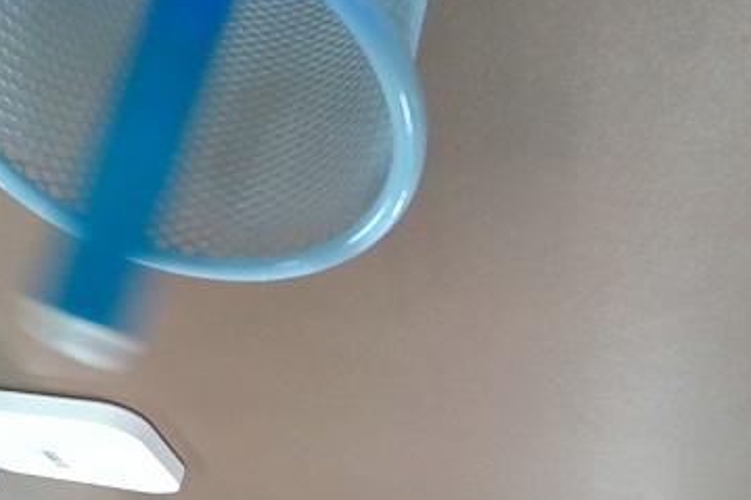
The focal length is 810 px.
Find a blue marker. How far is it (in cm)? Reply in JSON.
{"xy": [139, 149], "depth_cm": 12.9}
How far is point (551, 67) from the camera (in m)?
0.218
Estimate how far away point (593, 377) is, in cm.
35.1
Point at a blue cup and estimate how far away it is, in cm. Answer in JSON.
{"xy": [189, 63], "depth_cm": 13.1}
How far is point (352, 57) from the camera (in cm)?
18.4
